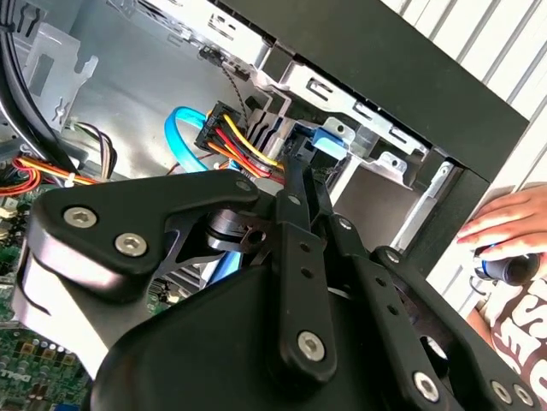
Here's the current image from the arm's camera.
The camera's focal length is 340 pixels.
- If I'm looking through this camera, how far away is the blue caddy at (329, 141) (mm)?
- about 161 millimeters
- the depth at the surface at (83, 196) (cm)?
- about 7.6 centimeters
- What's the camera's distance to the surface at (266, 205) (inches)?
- about 4.7 inches
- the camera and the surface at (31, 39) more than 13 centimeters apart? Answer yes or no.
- yes
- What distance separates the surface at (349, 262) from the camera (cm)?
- about 10.3 centimeters
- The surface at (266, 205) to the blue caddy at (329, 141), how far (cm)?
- about 6.0 centimeters
